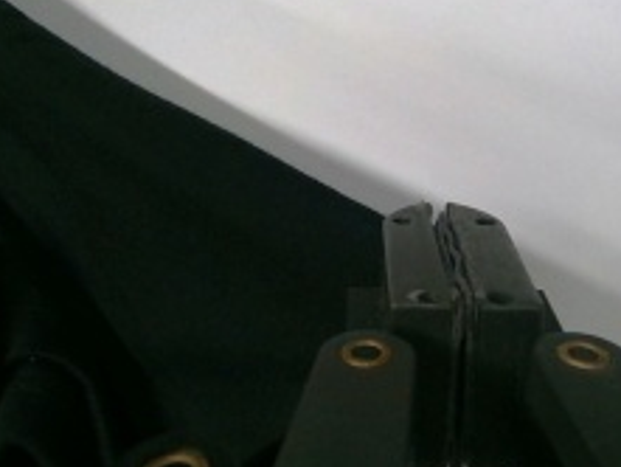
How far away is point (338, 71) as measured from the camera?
21.9 centimetres

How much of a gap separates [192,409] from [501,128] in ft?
0.427

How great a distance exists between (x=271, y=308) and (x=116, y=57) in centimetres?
13.7

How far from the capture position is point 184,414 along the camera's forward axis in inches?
7.69

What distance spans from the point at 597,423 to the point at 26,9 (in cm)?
31.4

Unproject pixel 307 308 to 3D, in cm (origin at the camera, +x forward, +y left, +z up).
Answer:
(18.8, 0.0, -2.2)

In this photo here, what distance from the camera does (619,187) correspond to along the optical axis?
167 mm

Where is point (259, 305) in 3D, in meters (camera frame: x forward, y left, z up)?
(0.194, 0.015, -0.022)

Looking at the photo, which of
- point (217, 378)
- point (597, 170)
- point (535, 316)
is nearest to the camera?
point (535, 316)

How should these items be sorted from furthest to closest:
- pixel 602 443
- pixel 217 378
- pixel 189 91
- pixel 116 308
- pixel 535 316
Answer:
1. pixel 189 91
2. pixel 116 308
3. pixel 217 378
4. pixel 535 316
5. pixel 602 443

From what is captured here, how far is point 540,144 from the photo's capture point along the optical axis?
0.181 meters

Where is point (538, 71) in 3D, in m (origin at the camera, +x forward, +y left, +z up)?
(0.191, -0.074, 0.053)

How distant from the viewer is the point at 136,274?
21.5cm

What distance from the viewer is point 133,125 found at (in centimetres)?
23.1

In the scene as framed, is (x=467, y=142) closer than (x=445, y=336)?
No

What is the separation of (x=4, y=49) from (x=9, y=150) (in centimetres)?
4.9

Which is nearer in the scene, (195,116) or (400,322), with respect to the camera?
(400,322)

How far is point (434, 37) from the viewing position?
210 mm

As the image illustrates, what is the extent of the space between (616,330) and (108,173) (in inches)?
6.96

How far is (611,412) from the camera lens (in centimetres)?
6.0

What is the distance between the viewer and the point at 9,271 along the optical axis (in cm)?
22.3

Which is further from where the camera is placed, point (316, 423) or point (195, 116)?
point (195, 116)

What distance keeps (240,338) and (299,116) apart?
79mm
